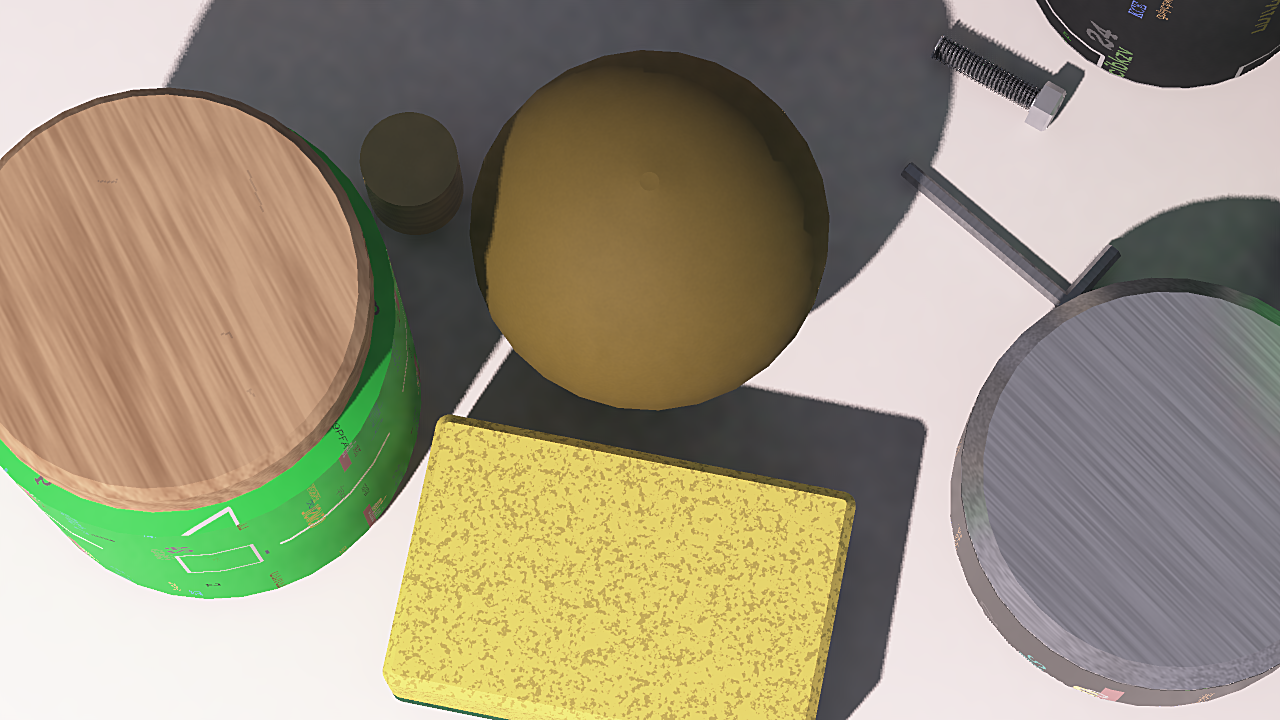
distance camera to the jar	627 mm
the ball span across	71 mm
the ball depth value	661 mm
